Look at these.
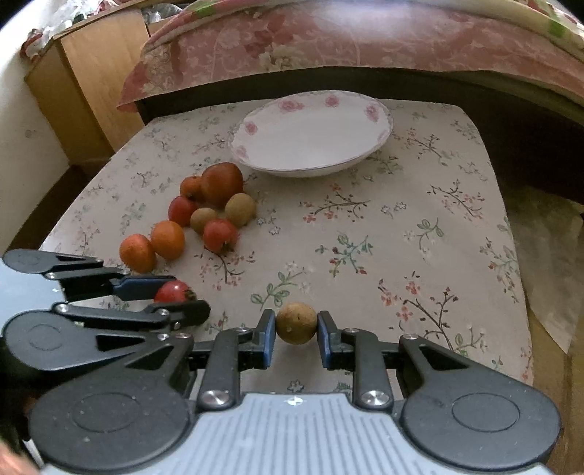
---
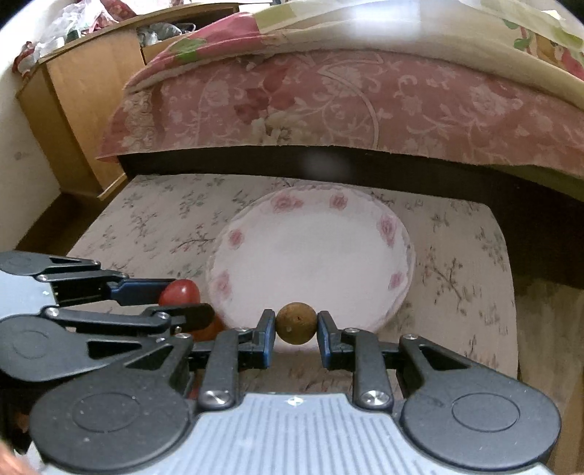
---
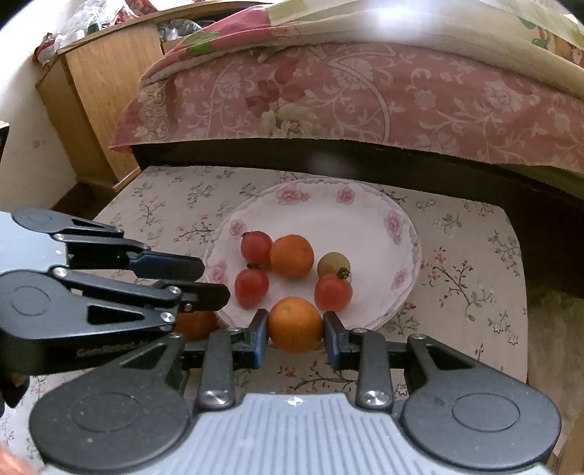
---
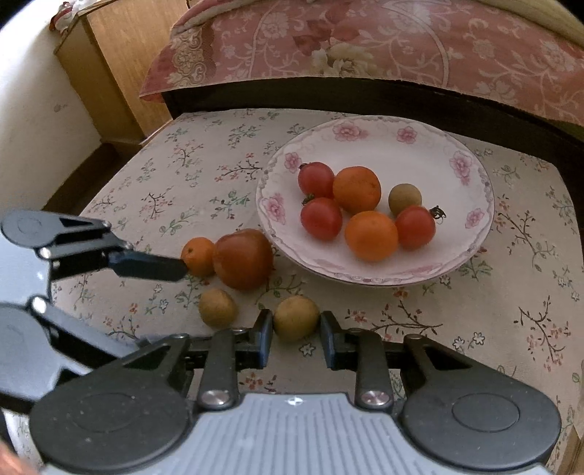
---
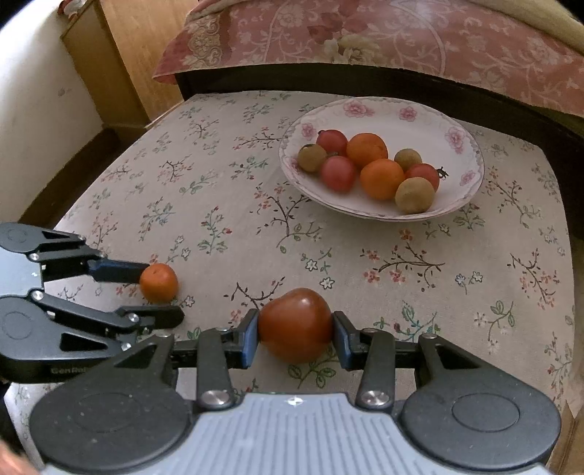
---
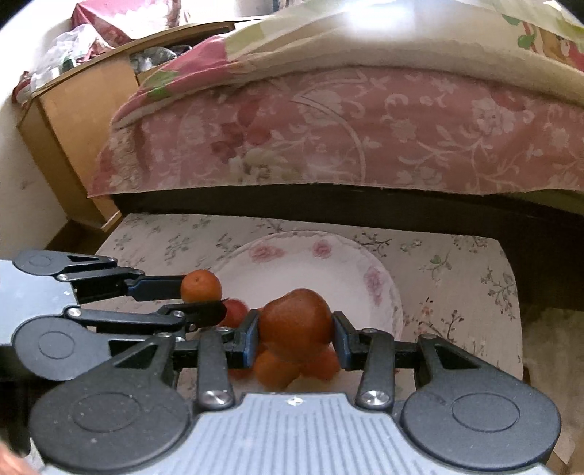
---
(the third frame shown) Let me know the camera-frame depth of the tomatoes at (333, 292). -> 19.1 cm.
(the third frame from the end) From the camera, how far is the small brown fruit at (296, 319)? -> 14.1 cm.
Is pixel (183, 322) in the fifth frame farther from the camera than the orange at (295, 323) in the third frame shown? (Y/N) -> Y.
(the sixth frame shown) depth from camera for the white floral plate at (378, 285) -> 21.3 cm.
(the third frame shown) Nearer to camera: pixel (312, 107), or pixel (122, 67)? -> Pixel (312, 107).
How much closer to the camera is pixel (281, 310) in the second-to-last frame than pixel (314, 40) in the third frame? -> 10.6 cm.
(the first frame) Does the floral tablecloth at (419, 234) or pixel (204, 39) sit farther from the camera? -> Pixel (204, 39).
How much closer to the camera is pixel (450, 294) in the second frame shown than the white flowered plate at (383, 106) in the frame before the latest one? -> 4.3 cm.
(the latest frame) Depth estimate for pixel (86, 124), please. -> 58.0 cm.
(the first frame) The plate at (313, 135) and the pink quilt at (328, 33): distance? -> 17.5 cm.
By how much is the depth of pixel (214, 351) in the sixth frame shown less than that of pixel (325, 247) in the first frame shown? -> 13.3 cm.
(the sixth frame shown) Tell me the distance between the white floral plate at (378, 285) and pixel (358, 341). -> 11.9 cm.
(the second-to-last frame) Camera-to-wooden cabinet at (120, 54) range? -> 51.2 cm.
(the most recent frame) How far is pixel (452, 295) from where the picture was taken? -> 21.4 cm.
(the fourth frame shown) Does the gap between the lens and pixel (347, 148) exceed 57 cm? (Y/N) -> N.
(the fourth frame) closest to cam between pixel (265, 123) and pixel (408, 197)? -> Pixel (408, 197).
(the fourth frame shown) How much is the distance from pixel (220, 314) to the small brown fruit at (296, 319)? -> 6.1 cm.
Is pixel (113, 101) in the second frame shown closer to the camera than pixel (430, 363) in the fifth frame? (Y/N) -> N.
